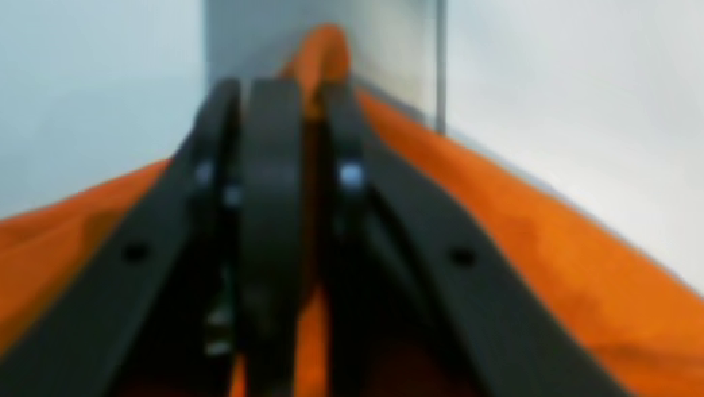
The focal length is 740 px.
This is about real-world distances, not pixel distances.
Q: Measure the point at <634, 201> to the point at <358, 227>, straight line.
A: They're about 2.3 inches apart.
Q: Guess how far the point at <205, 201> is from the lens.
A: The point at <205, 201> sits about 3.6 inches away.
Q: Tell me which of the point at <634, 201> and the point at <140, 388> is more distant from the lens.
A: Probably the point at <634, 201>.
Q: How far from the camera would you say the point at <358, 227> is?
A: It's about 3.6 inches away.
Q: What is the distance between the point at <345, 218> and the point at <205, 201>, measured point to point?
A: Straight line: 0.7 inches.
